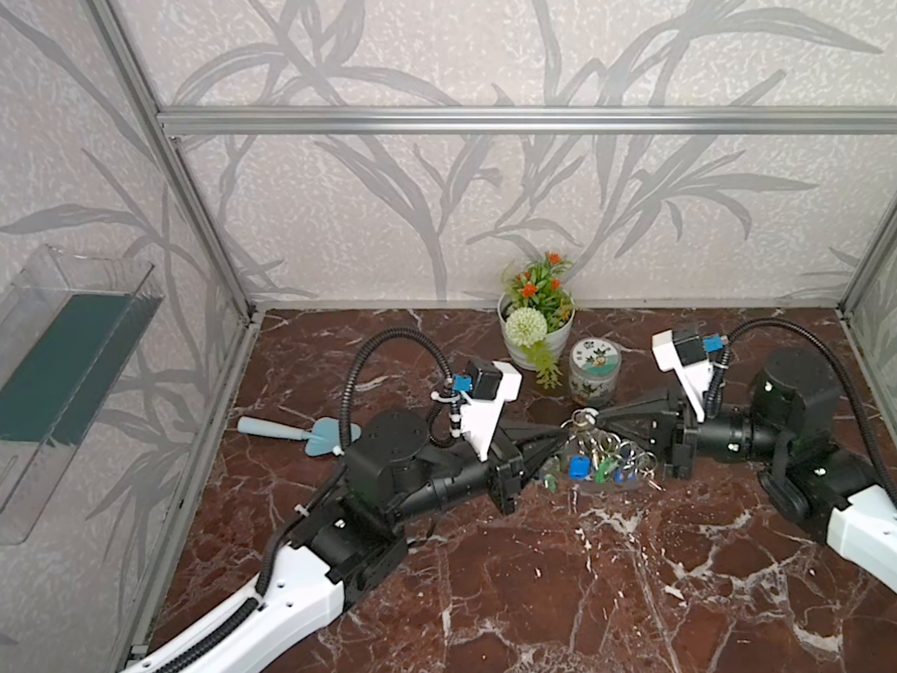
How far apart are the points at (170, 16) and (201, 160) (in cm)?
22.5
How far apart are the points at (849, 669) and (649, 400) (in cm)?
48.4
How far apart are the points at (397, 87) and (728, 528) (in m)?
0.82
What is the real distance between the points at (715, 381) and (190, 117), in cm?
85.4
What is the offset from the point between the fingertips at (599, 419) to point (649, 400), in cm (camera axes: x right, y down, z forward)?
5.0, -2.1, -1.8
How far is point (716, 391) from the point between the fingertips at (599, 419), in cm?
12.8
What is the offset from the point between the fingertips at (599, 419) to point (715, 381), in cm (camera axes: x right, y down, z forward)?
10.7, -4.3, -6.1
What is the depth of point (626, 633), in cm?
85.0
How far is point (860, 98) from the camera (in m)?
0.97
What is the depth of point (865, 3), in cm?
87.0
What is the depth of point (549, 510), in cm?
96.5
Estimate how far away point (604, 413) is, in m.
0.68
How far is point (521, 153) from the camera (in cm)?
104.2
